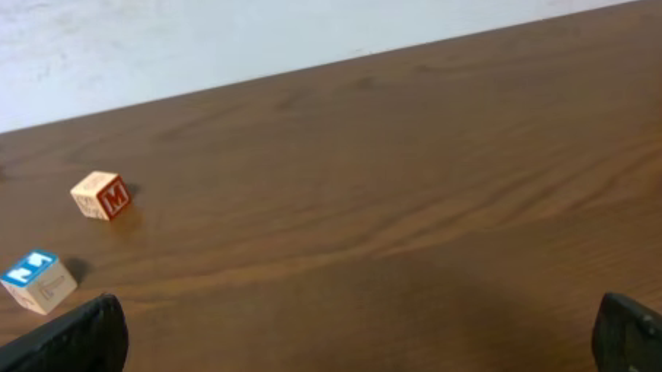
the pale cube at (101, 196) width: 4.2 centimeters
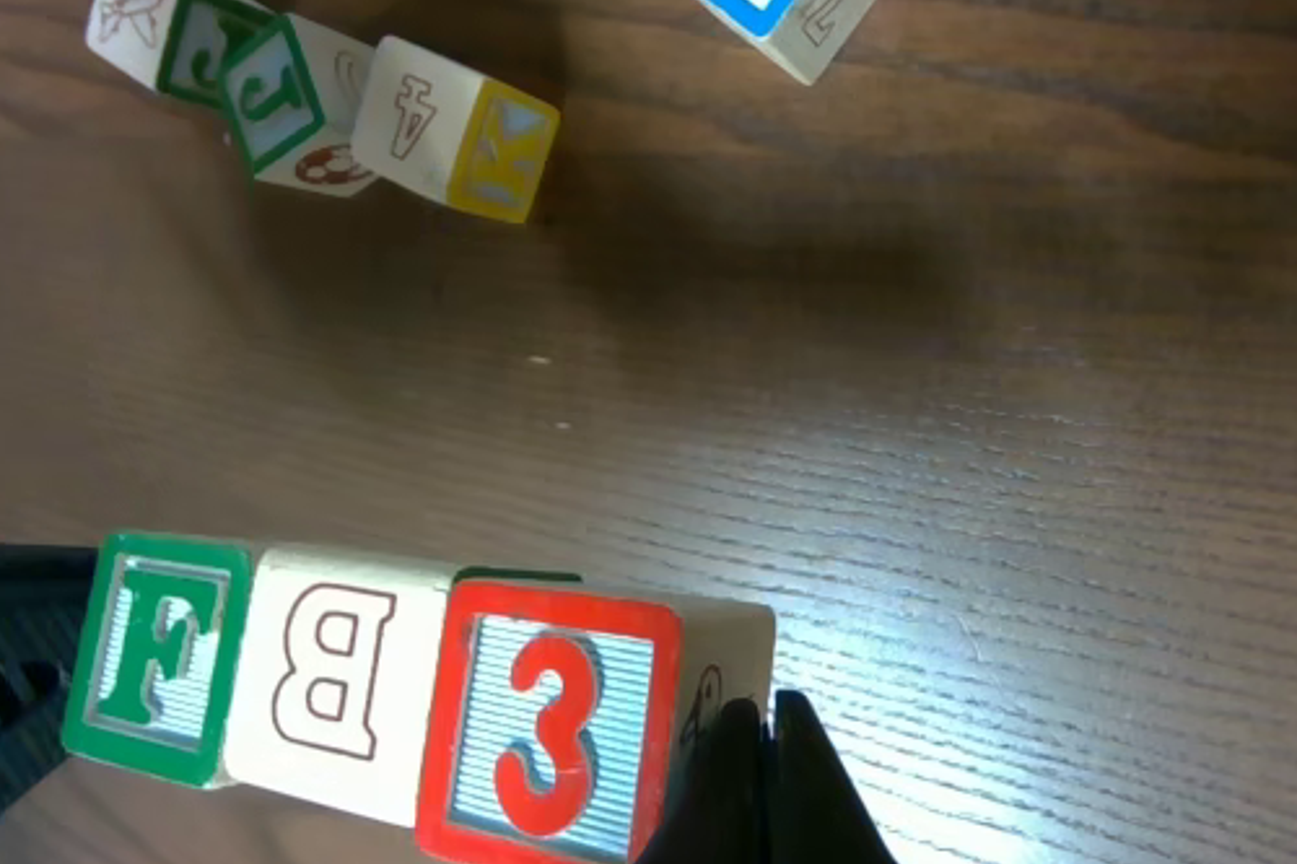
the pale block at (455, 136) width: 2.9 centimeters
